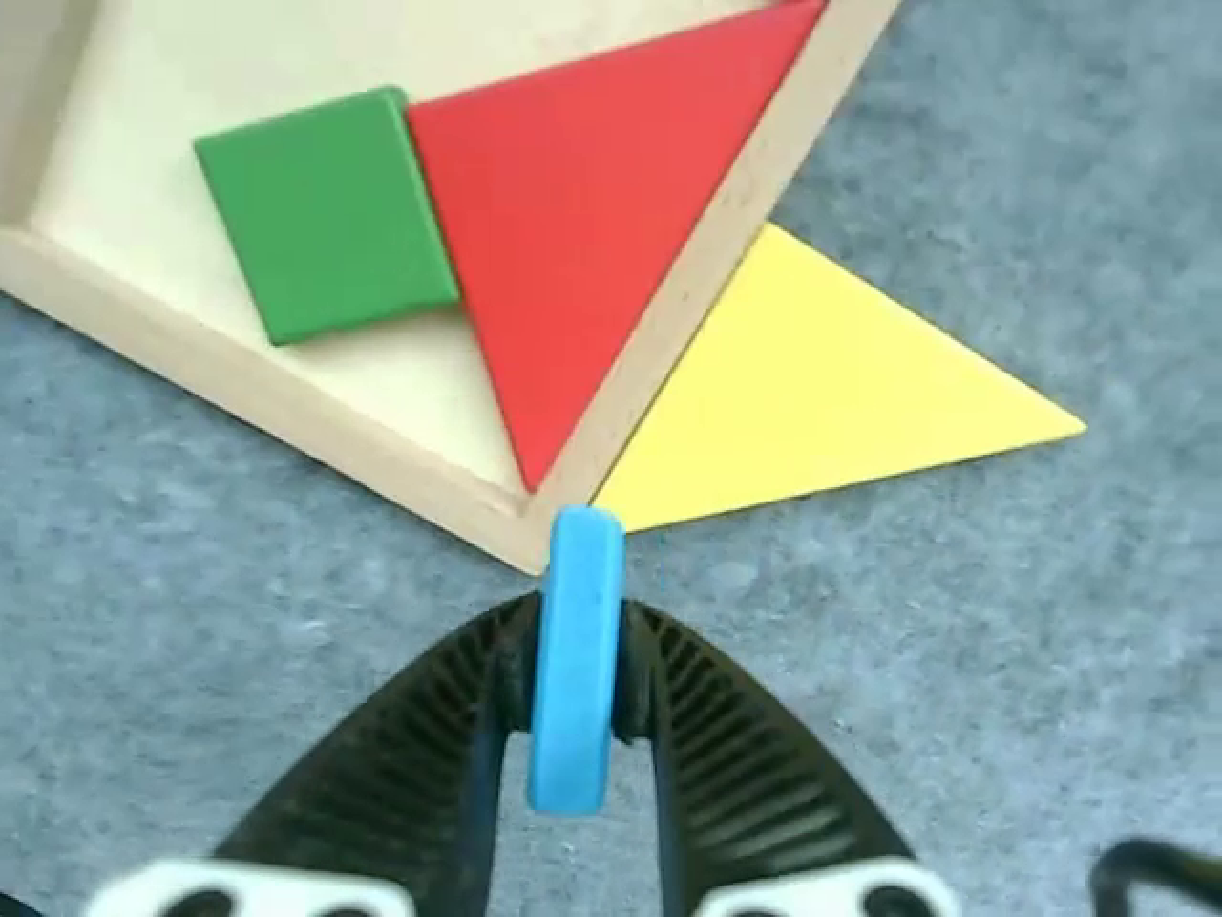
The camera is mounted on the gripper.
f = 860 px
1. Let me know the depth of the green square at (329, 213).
around 141 millimeters
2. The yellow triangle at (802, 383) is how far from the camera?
around 151 millimeters
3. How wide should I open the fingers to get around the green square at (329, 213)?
around 34 millimeters
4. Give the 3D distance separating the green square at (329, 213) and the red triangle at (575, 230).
around 40 millimeters
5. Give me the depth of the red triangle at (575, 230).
around 143 millimeters
